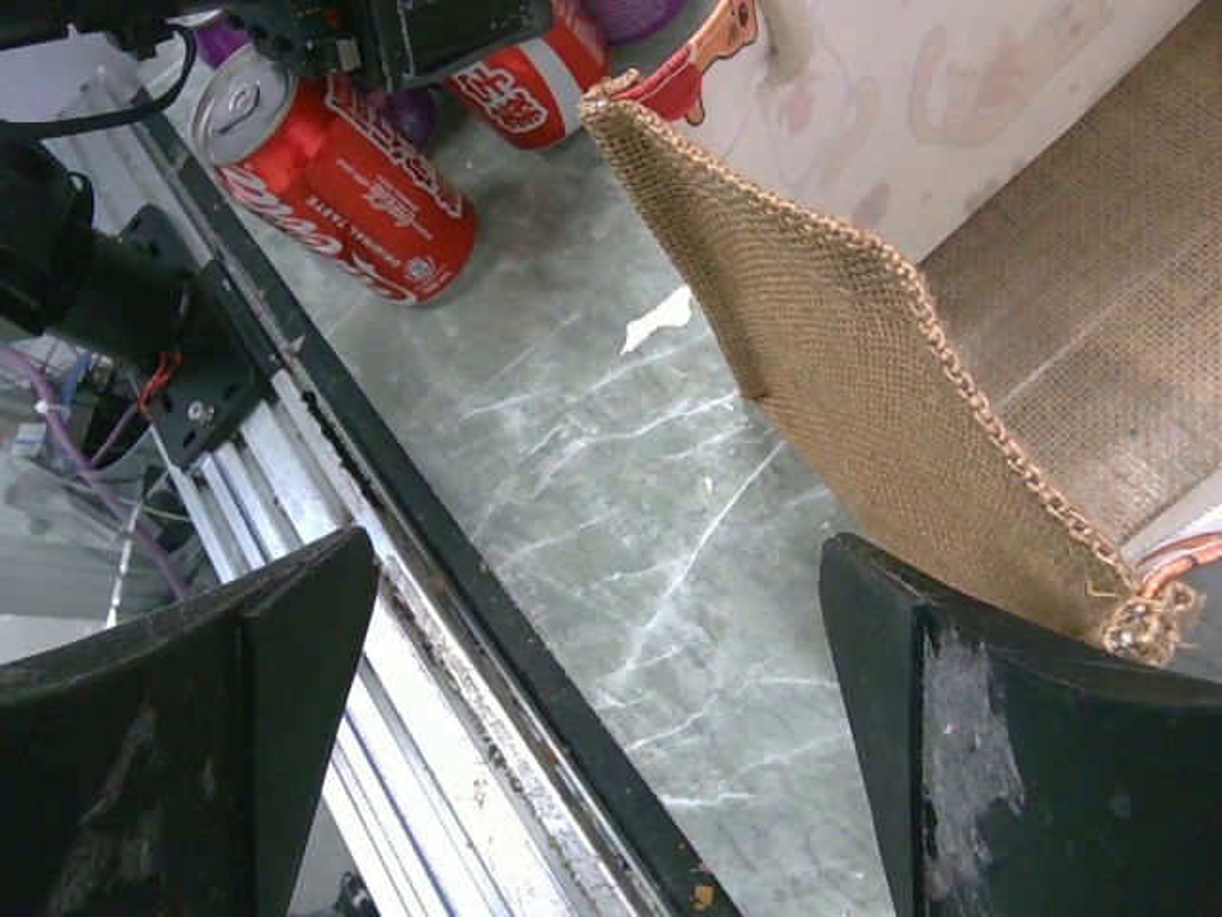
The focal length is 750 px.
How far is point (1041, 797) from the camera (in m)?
0.070
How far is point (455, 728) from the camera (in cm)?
29.8
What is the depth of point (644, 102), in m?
0.145
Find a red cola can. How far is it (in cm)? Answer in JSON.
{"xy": [302, 153], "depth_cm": 27.3}
